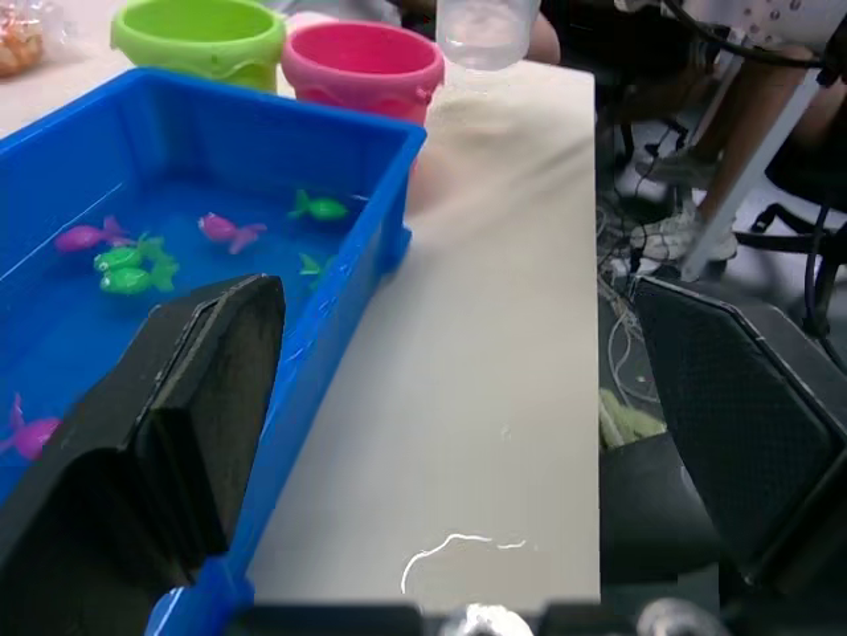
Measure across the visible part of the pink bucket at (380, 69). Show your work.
Real size ~ 11.0 cm
Endpoints: (283, 49), (443, 82)
Size in the image = sqrt((443 - 283)**2 + (82 - 49)**2) = 163 px
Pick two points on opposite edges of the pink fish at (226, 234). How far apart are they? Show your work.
Real size ~ 3.5 cm
Endpoints: (200, 229), (255, 240)
Size in the image = sqrt((255 - 200)**2 + (240 - 229)**2) = 56 px
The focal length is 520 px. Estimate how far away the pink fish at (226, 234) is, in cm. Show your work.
Distance from the camera = focal length * real size / size in the image = 520 * 3.5 / 56 = 32.5 cm
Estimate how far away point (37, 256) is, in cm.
27.1
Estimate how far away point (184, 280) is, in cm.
29.0
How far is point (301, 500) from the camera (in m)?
0.223
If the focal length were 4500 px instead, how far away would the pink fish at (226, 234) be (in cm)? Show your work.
Distance from the camera = focal length * real size / size in the image = 4500 * 3.5 / 56 = 281.2 cm
